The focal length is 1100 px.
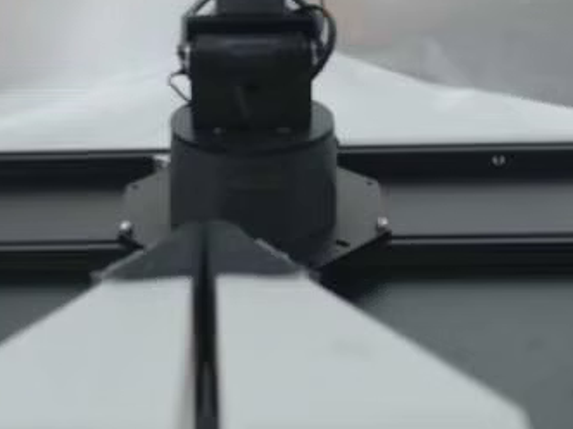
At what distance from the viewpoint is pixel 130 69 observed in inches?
45.76

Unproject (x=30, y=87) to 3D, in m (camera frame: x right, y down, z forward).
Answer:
(-0.267, -0.134, 1.138)

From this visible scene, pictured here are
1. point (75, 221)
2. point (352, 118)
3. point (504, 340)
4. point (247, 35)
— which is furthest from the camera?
point (352, 118)

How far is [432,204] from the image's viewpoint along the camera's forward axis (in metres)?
0.950

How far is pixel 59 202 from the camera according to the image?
93.5 cm

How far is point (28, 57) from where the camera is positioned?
1.127 meters

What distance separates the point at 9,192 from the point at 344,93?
405mm

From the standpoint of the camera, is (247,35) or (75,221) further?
(75,221)

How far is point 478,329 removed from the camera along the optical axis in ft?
2.526

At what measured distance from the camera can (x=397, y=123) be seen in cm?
112.7

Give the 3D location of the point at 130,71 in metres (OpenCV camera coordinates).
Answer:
(-0.165, -0.152, 1.162)

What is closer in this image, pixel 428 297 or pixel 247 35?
pixel 247 35

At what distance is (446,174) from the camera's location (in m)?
1.010

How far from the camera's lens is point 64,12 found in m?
1.118

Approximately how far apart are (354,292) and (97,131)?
0.376 meters

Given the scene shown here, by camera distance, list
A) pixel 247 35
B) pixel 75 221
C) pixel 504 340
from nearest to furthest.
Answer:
pixel 247 35
pixel 504 340
pixel 75 221

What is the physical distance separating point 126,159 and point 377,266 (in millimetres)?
263

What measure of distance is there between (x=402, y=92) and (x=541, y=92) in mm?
144

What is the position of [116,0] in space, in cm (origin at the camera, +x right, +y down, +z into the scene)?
(-17.4, -22.0, 112.9)

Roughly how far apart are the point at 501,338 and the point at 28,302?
33.3 centimetres

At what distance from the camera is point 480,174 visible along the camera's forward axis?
1.011 meters

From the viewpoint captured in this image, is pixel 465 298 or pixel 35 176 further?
pixel 35 176

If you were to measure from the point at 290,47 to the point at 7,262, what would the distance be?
0.325m
